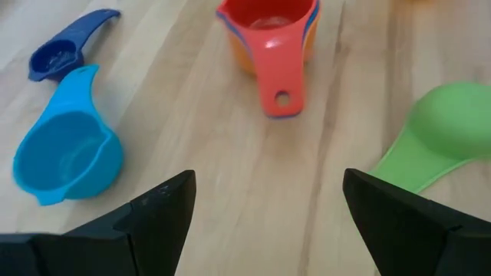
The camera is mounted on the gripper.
Which of the light blue cup seen at column 69, row 156 or the red measuring cup seen at column 277, row 41 does not have the other one to its left, from the camera's view?
Answer: the light blue cup
As the camera sees it, are both 'the gripper isn't left of the light blue cup seen at column 69, row 156' and 'the light blue cup seen at column 69, row 156 isn't right of the gripper' true?
Answer: yes
